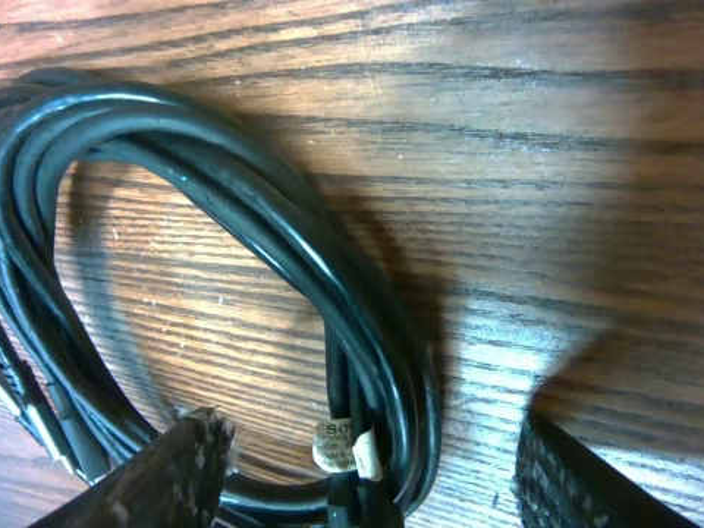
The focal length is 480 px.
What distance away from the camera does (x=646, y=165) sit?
69 millimetres

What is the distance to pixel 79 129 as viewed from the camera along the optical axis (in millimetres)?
103

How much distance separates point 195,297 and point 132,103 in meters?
0.05

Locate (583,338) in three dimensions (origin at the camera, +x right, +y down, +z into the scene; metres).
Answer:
(0.042, 0.013, 0.084)

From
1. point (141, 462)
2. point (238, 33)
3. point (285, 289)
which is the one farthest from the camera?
point (285, 289)

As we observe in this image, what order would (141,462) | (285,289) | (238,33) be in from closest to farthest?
(141,462)
(238,33)
(285,289)

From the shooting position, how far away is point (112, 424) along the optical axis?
0.14 metres

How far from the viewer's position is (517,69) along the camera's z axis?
7.2 cm

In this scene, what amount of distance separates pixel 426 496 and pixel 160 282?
0.09 meters

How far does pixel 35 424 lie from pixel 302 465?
93mm

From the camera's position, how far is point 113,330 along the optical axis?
0.490 feet

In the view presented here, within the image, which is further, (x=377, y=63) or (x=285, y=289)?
(x=285, y=289)

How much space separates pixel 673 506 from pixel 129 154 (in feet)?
0.43

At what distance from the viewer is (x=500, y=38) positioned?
7.2cm

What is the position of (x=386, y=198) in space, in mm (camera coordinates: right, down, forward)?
(7, -12, 91)

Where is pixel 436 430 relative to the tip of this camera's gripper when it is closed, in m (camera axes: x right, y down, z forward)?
(0.013, 0.001, 0.005)

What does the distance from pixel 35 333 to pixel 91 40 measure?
0.260 feet

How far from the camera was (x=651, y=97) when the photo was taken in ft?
0.21

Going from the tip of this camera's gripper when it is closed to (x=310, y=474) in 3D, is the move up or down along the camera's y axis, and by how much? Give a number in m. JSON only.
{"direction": "down", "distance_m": 0.025}

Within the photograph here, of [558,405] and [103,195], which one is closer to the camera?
[558,405]

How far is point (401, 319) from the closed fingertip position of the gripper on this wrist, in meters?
0.02

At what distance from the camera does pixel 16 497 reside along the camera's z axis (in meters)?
0.25

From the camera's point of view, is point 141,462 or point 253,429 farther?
point 253,429

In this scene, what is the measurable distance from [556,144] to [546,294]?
0.087 feet

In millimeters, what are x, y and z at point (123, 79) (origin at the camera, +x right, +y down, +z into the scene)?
(-51, -41, 108)

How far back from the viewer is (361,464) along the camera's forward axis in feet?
0.33

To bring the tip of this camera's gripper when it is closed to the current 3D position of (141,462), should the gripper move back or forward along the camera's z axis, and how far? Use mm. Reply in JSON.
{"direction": "back", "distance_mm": 24}
